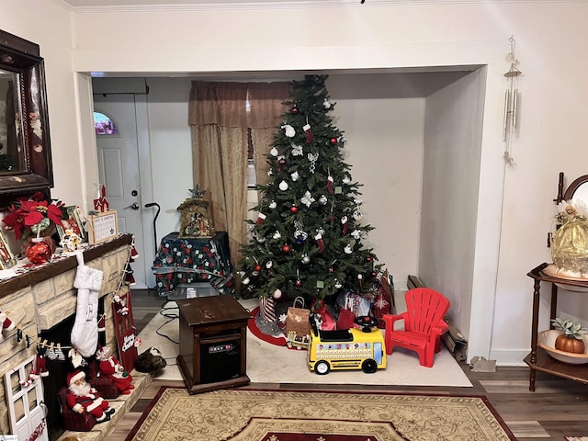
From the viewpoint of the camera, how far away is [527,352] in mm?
3131

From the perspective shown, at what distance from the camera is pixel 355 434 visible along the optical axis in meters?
2.36

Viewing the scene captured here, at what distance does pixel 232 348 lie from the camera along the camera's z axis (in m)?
2.79

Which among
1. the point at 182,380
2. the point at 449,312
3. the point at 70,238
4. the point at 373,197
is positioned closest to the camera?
the point at 70,238

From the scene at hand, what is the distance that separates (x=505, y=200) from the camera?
299 centimetres

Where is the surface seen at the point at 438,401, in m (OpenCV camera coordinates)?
(0.92, 1.15, 2.68)

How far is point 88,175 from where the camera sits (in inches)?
124

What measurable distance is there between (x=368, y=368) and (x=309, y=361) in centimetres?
43

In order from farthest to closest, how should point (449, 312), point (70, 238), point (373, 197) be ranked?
point (373, 197) → point (449, 312) → point (70, 238)

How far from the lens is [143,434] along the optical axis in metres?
2.38

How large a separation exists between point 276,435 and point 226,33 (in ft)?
8.66

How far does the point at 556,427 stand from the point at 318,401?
1.38 m

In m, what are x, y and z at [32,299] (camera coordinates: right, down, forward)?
(-1.27, 0.38, 2.05)

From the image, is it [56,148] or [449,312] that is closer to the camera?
[56,148]

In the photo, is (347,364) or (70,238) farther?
(347,364)

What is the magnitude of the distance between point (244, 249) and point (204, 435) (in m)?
1.75

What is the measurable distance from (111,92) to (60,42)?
5.85 ft

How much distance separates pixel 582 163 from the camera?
2922mm

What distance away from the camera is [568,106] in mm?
2887

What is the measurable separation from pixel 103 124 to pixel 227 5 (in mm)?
2442

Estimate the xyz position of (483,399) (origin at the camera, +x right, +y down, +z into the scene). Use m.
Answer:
(1.22, 1.15, 2.72)

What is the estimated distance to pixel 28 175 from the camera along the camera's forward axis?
7.97 ft
